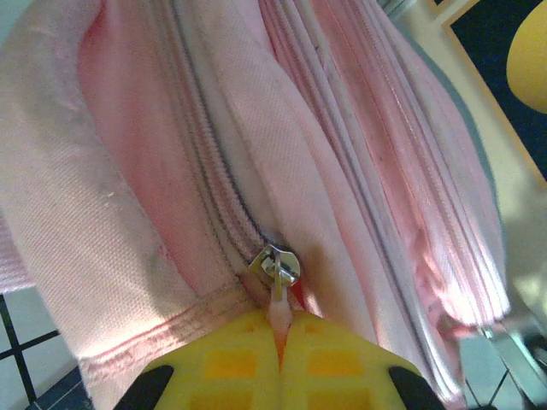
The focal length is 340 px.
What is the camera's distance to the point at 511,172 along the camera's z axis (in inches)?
22.38

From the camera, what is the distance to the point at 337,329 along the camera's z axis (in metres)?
0.080

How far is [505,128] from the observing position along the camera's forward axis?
22.02 inches

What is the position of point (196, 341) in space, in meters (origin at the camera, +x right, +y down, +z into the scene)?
(-0.016, 0.029, 0.073)

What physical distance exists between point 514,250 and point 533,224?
0.057 metres

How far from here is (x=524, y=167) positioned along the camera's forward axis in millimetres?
554

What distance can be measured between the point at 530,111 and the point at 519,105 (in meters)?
0.019

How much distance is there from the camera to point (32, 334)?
0.706 ft

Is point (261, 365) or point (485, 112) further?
point (485, 112)

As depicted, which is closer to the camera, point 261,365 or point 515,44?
point 261,365

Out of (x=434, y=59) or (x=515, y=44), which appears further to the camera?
(x=434, y=59)

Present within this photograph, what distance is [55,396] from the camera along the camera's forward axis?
0.204 m

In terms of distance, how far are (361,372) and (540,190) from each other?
0.645 m

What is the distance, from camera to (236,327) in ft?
0.265

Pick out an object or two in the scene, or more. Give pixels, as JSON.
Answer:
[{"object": "metal slider", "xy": [273, 267]}, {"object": "student bag", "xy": [112, 171]}, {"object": "zipper track", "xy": [214, 171]}]

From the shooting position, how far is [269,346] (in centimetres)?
7.1

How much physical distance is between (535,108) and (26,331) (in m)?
0.692

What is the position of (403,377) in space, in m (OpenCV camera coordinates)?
(0.024, 0.031, 0.060)
